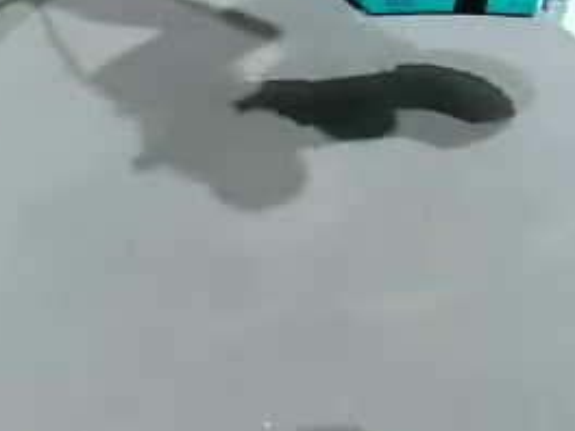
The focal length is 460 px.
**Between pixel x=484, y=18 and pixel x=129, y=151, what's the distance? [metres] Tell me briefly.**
The estimated distance from pixel x=129, y=151 to pixel x=484, y=18 is 0.498 metres.

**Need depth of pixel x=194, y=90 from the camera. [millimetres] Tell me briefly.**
Along the camera's viewing axis, pixel x=194, y=90 is 395 millimetres out.

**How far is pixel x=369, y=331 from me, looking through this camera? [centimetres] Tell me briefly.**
The estimated depth of pixel x=369, y=331 from the camera is 26.2 centimetres.

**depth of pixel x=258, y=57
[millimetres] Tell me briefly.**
The camera sees pixel x=258, y=57 at a depth of 431 millimetres.

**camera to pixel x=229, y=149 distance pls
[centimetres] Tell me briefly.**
Relative to the camera, pixel x=229, y=149 sits at a depth of 34.8 centimetres.

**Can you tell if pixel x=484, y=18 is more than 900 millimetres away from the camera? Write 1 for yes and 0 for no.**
0

